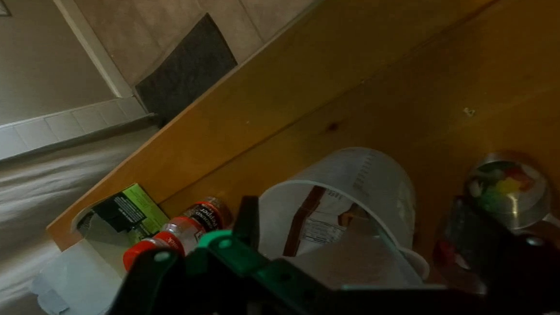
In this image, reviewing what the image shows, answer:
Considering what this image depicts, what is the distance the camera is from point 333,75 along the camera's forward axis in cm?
34.2

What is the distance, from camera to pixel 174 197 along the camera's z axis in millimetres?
535

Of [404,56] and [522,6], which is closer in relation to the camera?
[522,6]

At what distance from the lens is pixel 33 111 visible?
140.0 centimetres

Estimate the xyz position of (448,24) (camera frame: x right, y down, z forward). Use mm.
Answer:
(134, -106, 280)

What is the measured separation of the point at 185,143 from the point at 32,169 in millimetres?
1003

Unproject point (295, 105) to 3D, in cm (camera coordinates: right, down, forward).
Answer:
(1.7, -5.5, 37.5)

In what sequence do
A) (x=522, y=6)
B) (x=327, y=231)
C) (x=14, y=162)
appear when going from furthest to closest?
(x=14, y=162) > (x=327, y=231) > (x=522, y=6)

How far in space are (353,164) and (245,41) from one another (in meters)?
1.20

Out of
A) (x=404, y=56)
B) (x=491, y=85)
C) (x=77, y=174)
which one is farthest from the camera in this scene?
(x=77, y=174)

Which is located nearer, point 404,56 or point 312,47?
point 404,56

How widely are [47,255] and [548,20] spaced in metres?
1.31

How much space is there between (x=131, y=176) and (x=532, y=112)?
527mm

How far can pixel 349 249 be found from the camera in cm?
32.8

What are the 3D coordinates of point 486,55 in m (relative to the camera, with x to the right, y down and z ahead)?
(0.162, -0.080, 0.276)

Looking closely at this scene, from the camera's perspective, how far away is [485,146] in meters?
0.30

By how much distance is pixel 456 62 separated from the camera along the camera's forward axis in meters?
0.29

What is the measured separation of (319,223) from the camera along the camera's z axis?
326 millimetres

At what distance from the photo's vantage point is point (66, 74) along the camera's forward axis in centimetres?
156.7

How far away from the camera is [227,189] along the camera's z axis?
0.47 meters

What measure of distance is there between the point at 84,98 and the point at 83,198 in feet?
3.58

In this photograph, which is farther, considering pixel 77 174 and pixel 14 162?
pixel 77 174

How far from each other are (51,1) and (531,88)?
6.481 ft
